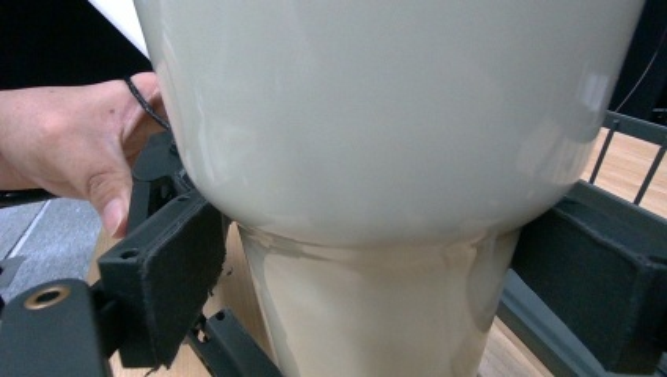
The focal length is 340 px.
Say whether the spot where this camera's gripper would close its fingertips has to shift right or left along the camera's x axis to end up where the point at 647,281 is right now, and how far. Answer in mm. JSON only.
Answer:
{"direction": "right", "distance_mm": 43}

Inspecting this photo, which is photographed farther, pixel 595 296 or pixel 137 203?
pixel 137 203

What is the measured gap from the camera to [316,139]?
4.7cm

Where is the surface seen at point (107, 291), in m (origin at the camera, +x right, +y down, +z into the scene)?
(-0.041, 0.019, 0.062)

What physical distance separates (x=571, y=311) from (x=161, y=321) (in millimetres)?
82

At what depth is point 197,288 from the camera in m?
0.078

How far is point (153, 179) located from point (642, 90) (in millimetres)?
1628

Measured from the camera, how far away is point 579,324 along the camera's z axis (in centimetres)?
6.9

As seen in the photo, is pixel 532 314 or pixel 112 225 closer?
pixel 112 225

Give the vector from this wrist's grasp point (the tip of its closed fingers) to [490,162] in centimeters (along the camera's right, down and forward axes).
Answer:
(1.4, -1.0, -6.3)

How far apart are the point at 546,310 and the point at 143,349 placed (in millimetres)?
199

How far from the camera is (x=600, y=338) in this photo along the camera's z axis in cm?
6.5

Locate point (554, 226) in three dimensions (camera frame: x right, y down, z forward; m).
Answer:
(0.047, 0.008, 0.073)

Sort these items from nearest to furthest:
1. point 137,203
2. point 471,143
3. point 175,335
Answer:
1. point 471,143
2. point 175,335
3. point 137,203

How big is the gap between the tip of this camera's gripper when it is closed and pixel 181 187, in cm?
8.3

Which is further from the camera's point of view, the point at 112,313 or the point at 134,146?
the point at 134,146

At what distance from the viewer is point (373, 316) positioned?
0.213 feet

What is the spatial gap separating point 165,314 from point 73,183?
125 millimetres

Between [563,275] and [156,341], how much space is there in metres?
0.083

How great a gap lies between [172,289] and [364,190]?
4.6 centimetres

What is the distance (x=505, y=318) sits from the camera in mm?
197

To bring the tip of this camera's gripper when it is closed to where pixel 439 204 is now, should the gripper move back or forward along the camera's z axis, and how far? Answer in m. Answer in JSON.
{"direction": "back", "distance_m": 0.060}

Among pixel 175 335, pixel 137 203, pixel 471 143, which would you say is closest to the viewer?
pixel 471 143

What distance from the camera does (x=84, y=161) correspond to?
150 millimetres

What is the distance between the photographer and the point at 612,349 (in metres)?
0.062

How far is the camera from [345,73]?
4.3 centimetres

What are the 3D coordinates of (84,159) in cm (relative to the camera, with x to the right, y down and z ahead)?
(-11.0, -1.3, 15.0)
